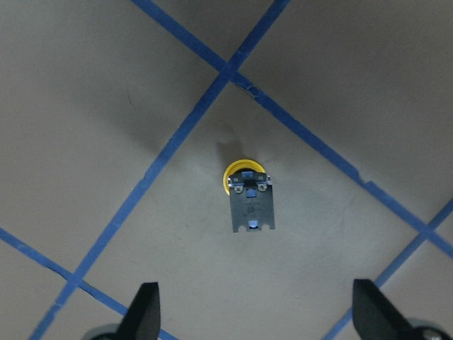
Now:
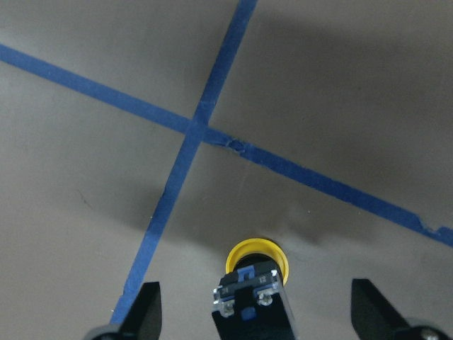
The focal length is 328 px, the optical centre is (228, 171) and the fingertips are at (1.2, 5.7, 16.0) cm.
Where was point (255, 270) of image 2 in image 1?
[254, 174]
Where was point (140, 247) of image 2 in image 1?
[164, 147]
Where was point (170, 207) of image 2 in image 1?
[194, 122]
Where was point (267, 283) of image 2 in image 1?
[263, 180]
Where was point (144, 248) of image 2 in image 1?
[167, 148]
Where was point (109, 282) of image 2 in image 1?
[135, 167]
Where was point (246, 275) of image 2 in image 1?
[248, 175]
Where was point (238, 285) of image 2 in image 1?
[245, 178]
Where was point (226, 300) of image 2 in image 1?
[236, 185]
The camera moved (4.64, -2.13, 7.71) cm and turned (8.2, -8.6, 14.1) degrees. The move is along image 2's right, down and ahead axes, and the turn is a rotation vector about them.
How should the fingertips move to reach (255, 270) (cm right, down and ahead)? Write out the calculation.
In image 1: (254, 174)
Lens distortion: small
With the camera's turn undone = (254, 174) rotated by (-8.2, 8.6, -14.1) degrees = (310, 209)
Disparity in y = 209 − 270 = -61 px
Pixels from centre = 209 − 171 = 38 px
Depth = (focal length × move down − pixels from centre × move ahead) / disparity = (328 × (-2.13) − 38 × 7.71) / (-61) = (-698.64 − 292.98) / (-61) = -991.62 / (-61) = 16.3 cm
Right of the camera = (x − centre x) × depth / focal length = (255 − 228) × 16.3 / 328 = 1.3 cm
Down from the camera = (y − centre y) × depth / focal length = (270 − 171) × 16.3 / 328 = 4.9 cm
From the fingertips = (right, down, depth) − fingertips = (1.3, 4.9, 16.3) − (1.2, 5.7, 16.0) = (0.1, -0.8, 0.3) cm
Between the fingers? yes
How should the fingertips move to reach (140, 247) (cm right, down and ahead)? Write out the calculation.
In image 1: (164, 147)
Lens distortion: small
With the camera's turn undone = (164, 147) rotated by (-8.2, 8.6, -14.1) degrees = (215, 204)
Disparity in x = 215 − 140 = 75 px
Pixels from centre = 215 − 228 = -13 px
Depth = (focal length × move right − pixels from centre × move ahead) / disparity = (328 × 4.64 − (-13) × 7.71) / 75 = (1521.92 − (-100.23)) / 75 = 1622.15 / 75 = 21.6 cm
Right of the camera = (x − centre x) × depth / focal length = (140 − 228) × 21.6 / 328 = -5.8 cm
Down from the camera = (y − centre y) × depth / focal length = (247 − 171) × 21.6 / 328 = 5.0 cm
From the fingertips = (right, down, depth) − fingertips = (-5.8, 5.0, 21.6) − (1.2, 5.7, 16.0) = (-7.0, -0.7, 5.6) cm
Between the fingers? no
